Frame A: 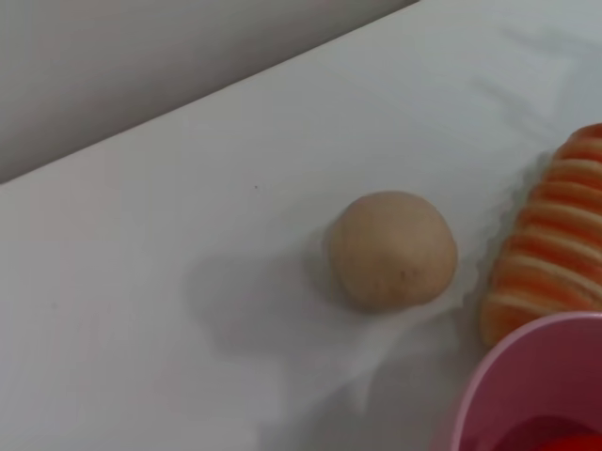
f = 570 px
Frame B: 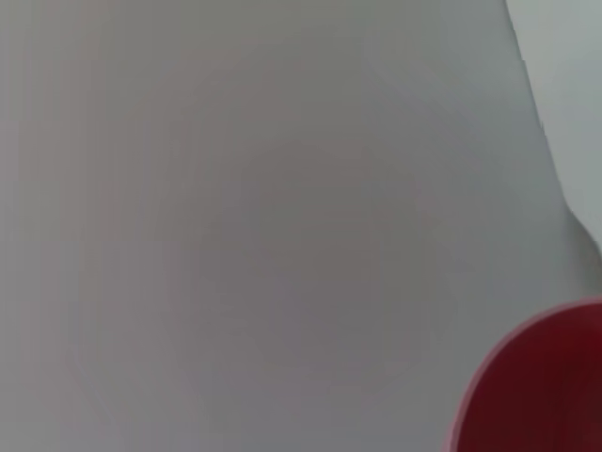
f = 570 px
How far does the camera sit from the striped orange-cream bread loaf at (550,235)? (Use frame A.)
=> 27.4 cm
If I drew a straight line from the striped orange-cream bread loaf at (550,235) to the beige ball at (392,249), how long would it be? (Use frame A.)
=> 7.7 cm
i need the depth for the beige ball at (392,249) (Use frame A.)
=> 26.7 cm
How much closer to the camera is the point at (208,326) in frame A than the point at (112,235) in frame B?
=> 19.1 cm
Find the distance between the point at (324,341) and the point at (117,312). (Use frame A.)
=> 10.6 cm
